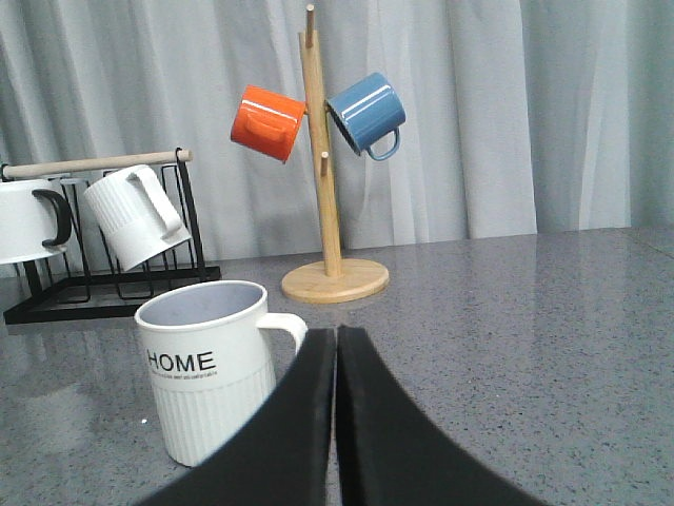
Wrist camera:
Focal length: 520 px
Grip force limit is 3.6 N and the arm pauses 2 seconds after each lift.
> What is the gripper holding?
The gripper isn't holding anything.
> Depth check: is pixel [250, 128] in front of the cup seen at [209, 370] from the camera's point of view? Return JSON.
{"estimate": false}
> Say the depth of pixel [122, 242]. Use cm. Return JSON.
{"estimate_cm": 57.3}
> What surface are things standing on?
A dark grey speckled countertop
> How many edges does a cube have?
12 edges
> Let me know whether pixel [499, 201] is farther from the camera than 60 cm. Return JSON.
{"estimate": true}
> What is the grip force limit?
3.6 N
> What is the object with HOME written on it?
A white mug
